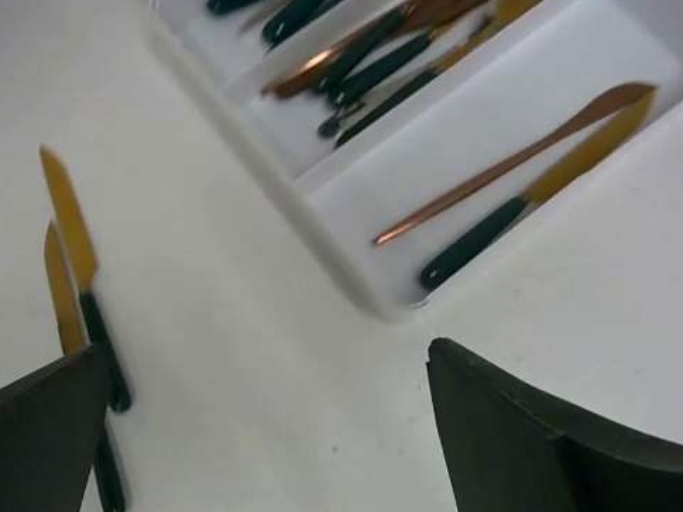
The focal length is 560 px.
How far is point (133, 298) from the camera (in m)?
0.360
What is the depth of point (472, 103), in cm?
36.4
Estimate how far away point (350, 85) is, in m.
0.363
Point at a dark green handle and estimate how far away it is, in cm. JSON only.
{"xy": [477, 239], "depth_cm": 33.6}
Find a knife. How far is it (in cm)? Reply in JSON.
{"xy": [74, 229], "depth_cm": 37.3}
